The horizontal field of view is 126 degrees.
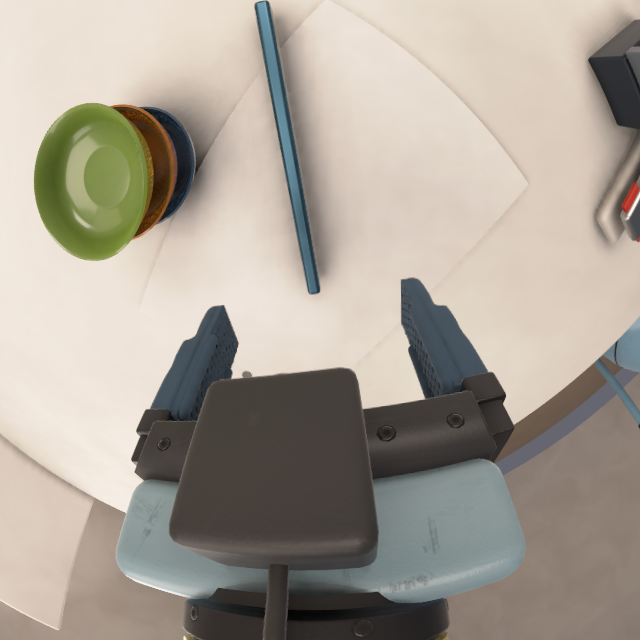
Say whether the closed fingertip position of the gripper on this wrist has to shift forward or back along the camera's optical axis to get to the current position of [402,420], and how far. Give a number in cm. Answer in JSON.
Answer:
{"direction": "back", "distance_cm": 9.1}

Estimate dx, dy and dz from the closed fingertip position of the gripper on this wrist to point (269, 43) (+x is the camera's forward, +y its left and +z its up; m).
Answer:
(-0.040, 0.027, 0.164)

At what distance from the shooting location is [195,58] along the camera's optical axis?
0.450 ft

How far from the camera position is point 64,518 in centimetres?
56.6

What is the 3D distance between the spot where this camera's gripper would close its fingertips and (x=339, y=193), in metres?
0.10

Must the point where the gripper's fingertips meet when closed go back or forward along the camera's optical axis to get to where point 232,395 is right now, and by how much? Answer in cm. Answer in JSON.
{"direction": "back", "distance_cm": 10.5}

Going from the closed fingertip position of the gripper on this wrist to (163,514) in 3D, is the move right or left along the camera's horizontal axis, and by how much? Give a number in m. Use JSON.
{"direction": "left", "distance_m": 0.034}

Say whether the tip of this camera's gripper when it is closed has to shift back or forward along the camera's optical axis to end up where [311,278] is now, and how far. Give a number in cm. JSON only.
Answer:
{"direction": "forward", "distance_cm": 5.5}

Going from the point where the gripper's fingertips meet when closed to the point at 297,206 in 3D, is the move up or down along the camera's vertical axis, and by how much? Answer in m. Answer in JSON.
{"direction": "up", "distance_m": 0.071}

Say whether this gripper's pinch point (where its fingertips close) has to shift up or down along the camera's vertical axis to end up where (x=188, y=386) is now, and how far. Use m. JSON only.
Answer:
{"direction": "down", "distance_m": 0.030}

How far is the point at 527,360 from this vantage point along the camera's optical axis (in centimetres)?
31.1

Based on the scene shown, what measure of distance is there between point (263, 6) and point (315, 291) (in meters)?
0.21

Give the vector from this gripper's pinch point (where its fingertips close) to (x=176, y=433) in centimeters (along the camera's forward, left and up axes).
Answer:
(-8.6, 3.8, -3.6)

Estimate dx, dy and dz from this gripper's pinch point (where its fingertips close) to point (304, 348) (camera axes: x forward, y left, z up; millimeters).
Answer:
(127, 12, -32)

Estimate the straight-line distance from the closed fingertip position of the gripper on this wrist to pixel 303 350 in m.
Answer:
0.13

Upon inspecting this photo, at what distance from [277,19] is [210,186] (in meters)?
0.14

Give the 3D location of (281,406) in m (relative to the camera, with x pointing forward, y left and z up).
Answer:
(0.050, 0.007, -0.015)

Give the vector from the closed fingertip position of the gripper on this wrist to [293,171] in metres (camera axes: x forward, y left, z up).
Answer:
(0.011, 0.014, 0.091)

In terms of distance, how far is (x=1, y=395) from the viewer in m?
0.38
